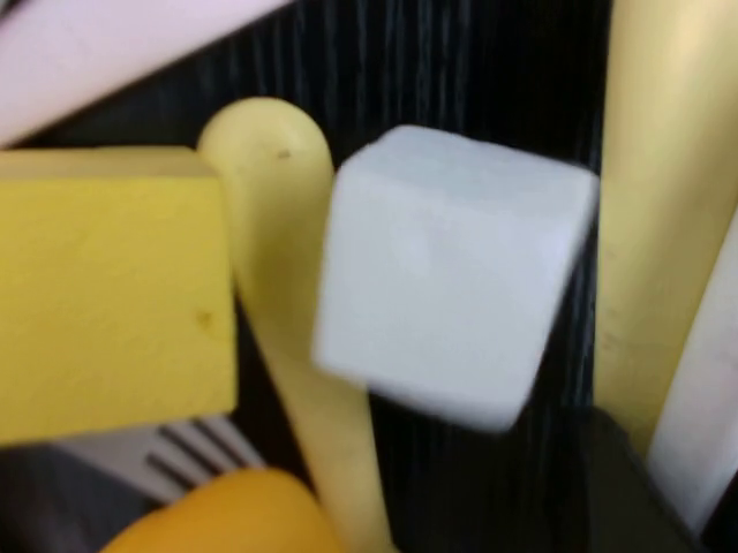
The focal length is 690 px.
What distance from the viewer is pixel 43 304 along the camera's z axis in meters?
0.089

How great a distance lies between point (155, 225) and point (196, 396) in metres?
0.025

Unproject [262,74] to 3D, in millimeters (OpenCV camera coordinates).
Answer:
(-17, -35, 116)

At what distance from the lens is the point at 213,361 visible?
0.099 m

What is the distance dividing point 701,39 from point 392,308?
59 millimetres

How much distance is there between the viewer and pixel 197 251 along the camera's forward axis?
9.5 cm

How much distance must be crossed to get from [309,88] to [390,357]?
0.161 ft

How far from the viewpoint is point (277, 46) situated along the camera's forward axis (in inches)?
4.53

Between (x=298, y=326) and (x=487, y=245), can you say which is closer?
(x=487, y=245)

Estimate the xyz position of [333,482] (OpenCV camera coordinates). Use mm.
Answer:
(-6, 39, 140)

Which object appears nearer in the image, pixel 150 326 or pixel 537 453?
pixel 150 326

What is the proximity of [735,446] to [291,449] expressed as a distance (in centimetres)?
7.7

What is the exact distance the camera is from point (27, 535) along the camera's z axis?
0.450 ft

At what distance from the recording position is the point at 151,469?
0.131 meters

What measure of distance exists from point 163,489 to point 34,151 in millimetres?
65

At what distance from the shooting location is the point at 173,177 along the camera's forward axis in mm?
92

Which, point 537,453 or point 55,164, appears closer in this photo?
point 55,164

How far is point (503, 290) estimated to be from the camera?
95 mm

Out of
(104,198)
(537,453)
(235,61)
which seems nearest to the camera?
(104,198)

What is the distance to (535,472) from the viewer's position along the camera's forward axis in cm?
14.9

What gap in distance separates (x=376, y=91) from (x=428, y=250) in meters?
0.037

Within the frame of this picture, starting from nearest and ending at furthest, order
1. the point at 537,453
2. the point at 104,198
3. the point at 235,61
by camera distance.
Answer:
1. the point at 104,198
2. the point at 235,61
3. the point at 537,453

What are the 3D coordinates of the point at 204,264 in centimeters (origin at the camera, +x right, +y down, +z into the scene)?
(-2.2, -0.3, 9.6)
